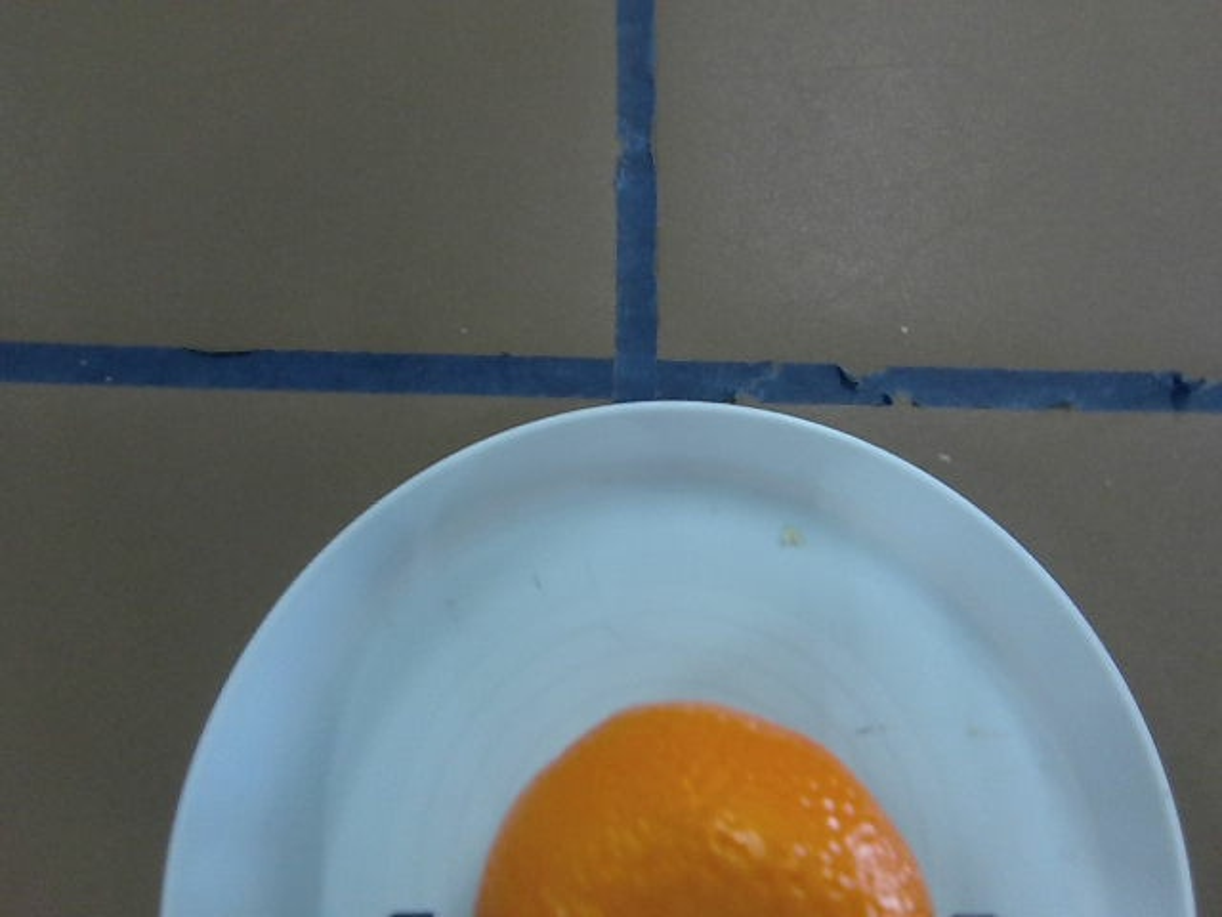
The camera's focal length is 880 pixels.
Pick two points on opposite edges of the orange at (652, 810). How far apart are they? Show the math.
Actual span ≈ 7.4 cm
Opposite edges: (512, 810), (883, 810)
Apparent span = 883 − 512 = 371 px
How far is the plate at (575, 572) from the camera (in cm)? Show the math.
Actual span ≈ 17.1 cm
Opposite edges: (239, 660), (1108, 660)
Apparent span = 1108 − 239 = 869 px
Depth = focal length × actual span ÷ apparent span = 880 × 17.1 ÷ 869 = 17.3 cm
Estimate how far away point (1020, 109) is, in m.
0.22
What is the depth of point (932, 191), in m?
0.22
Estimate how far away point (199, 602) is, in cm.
19.2
